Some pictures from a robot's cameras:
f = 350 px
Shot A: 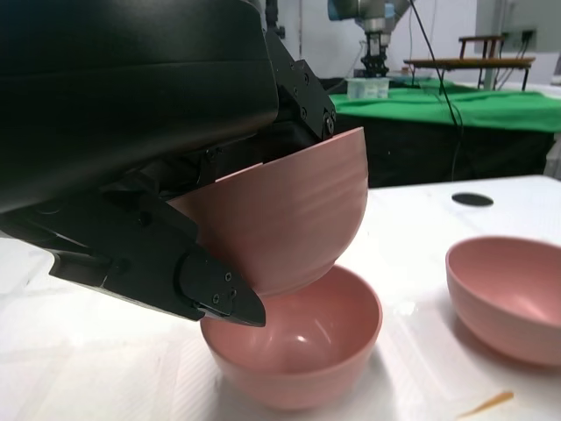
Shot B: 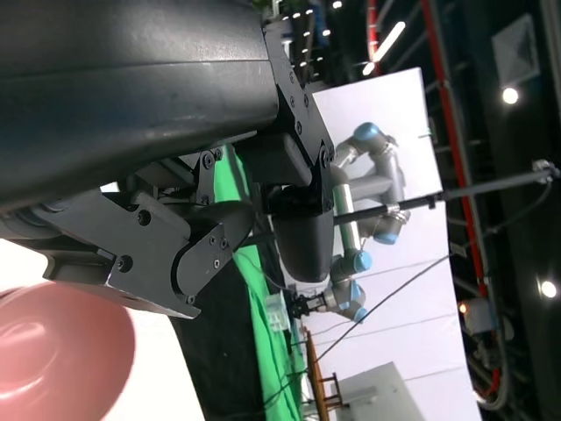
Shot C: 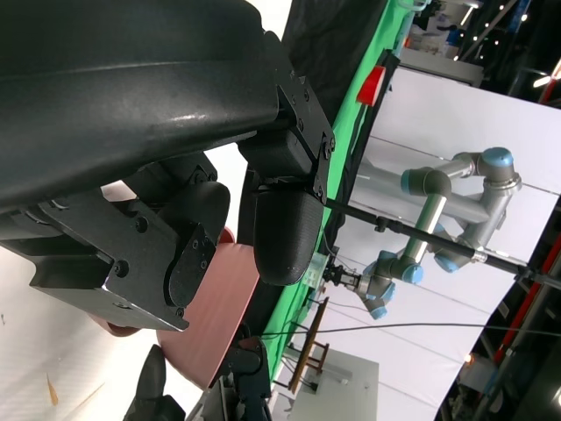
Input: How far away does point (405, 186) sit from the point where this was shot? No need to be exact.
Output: 1565 mm.
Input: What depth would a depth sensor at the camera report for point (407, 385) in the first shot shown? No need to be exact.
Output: 238 mm.
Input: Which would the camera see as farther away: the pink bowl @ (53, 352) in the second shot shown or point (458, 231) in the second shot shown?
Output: Point (458, 231) in the second shot shown.
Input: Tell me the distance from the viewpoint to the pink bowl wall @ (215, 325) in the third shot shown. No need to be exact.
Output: 238 mm.
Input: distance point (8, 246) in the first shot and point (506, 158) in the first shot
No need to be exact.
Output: 1046 mm.
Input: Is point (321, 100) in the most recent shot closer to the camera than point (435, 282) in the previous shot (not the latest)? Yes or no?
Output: Yes.
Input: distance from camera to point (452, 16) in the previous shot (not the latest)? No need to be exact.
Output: 4268 mm.
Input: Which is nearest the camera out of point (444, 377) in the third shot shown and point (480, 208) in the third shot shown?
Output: Point (480, 208) in the third shot shown.
